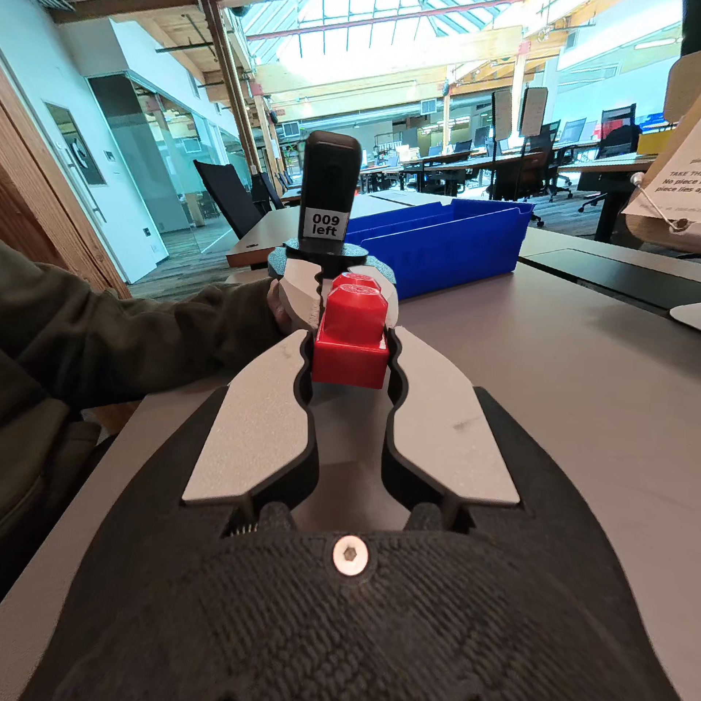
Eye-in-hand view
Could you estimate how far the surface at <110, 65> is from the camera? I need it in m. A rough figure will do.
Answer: Close to 3.77 metres.
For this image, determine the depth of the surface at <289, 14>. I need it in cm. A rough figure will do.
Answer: Its depth is about 459 centimetres.
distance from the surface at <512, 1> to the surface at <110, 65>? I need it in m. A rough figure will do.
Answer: approx 6.15 metres
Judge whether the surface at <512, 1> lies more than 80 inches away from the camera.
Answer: yes
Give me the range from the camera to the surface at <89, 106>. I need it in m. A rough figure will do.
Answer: Roughly 3.80 metres.
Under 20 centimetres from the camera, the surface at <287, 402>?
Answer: yes
